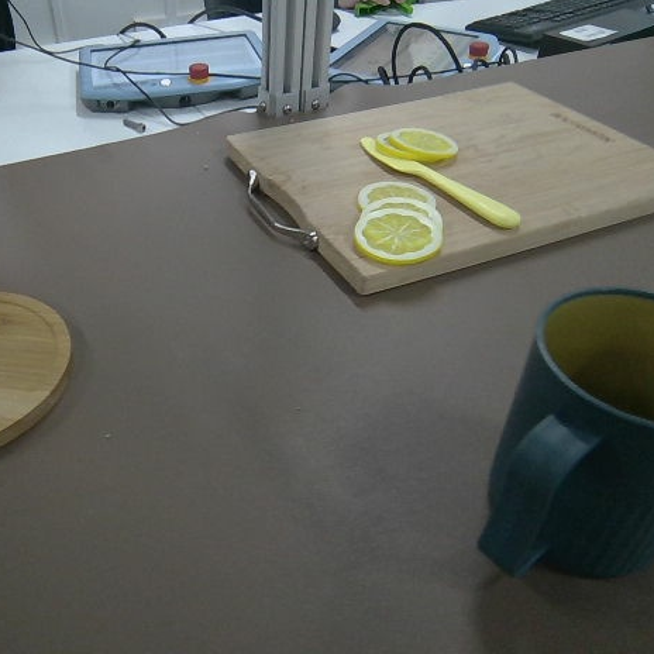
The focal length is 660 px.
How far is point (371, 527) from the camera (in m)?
0.301
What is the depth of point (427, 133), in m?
0.575
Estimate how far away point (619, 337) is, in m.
0.290
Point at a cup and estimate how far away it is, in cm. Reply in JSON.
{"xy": [588, 464], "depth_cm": 24.0}
